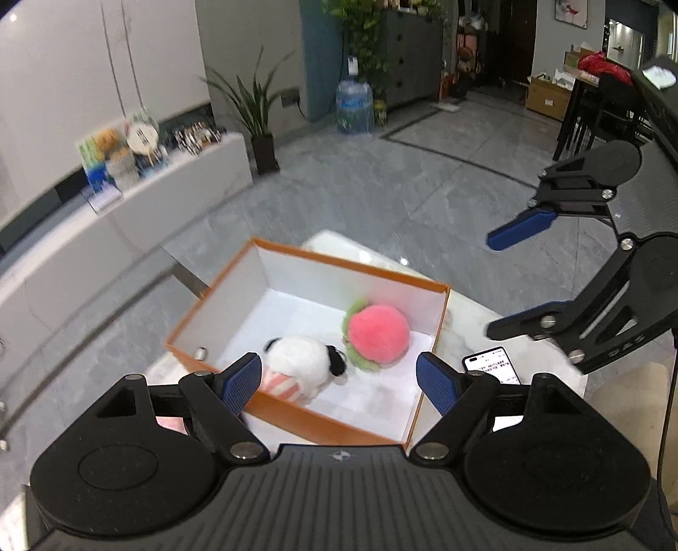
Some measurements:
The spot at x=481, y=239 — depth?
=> 127.8 cm or so.
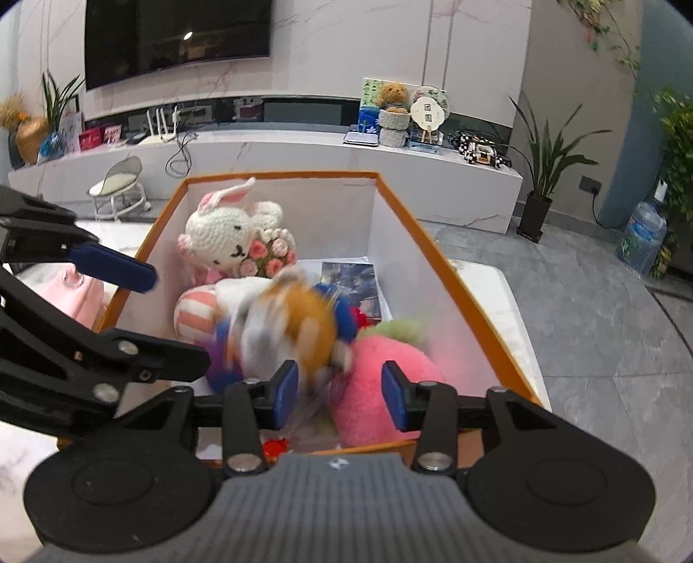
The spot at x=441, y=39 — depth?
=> 112.0 cm or so.
